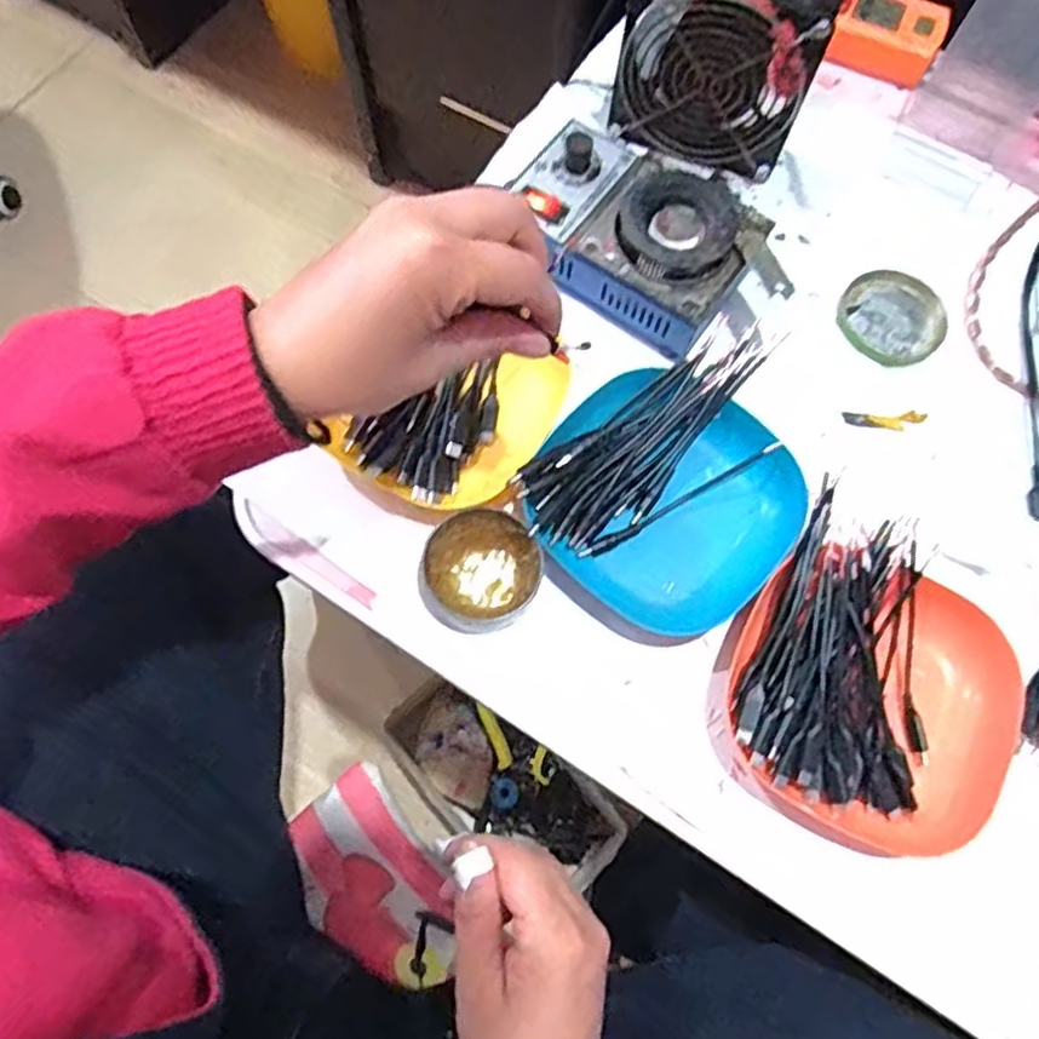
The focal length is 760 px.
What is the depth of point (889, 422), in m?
0.467
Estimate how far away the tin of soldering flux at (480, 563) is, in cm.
41.6
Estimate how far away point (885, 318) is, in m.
0.489
